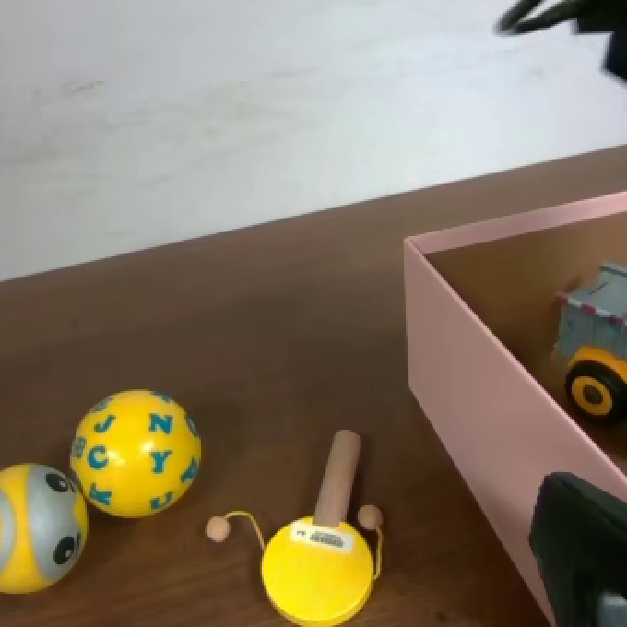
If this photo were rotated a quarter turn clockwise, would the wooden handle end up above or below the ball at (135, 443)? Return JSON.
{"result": "below"}
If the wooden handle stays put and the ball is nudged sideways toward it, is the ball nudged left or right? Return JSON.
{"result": "right"}
